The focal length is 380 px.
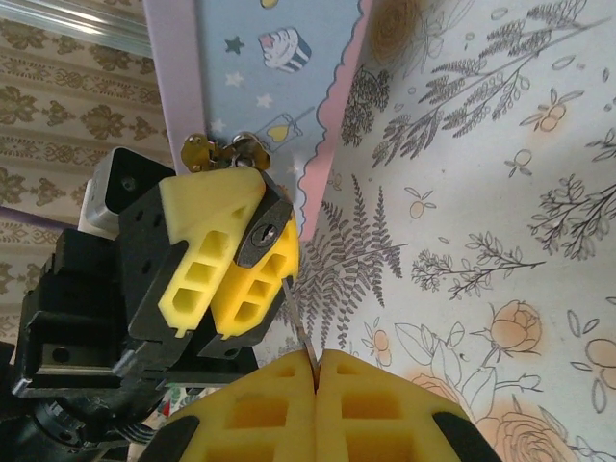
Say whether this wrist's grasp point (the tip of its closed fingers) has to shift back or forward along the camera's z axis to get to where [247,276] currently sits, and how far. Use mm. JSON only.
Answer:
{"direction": "forward", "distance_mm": 56}

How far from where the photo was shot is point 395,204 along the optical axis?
185mm

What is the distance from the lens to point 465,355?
5.59 inches

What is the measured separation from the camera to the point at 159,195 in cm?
14.4

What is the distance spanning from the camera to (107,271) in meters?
0.16

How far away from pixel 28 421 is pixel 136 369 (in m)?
0.08

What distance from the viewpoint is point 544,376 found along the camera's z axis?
0.379ft

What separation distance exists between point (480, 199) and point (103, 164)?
0.620ft

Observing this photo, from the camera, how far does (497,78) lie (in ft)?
0.45

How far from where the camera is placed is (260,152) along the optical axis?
168mm

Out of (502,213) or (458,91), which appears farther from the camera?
(458,91)

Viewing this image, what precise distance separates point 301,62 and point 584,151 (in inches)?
3.99

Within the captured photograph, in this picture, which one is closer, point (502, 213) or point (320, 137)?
point (502, 213)

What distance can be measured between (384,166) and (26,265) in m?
0.62

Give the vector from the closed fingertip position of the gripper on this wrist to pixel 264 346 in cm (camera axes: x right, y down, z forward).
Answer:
(-4.1, 6.3, 22.7)

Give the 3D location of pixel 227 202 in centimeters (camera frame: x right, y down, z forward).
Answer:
(-3.0, -1.0, 13.4)

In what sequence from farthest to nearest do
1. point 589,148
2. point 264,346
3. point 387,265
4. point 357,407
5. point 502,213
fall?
point 264,346, point 387,265, point 502,213, point 589,148, point 357,407

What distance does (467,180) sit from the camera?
0.484 ft

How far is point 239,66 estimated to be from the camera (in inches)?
5.69

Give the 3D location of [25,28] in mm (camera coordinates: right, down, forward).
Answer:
(-493, -350, 644)

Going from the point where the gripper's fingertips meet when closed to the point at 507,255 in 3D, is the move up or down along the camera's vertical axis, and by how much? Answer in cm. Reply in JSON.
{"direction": "up", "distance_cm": 2.7}

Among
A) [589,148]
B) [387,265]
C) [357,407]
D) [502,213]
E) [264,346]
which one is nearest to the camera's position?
[357,407]

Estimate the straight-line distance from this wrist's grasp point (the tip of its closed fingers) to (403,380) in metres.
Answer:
0.03

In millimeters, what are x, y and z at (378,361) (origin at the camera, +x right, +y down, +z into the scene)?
(34, 65, 187)

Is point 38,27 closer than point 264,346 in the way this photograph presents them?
No

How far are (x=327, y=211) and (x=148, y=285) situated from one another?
13.5cm

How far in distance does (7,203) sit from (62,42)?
0.31 meters
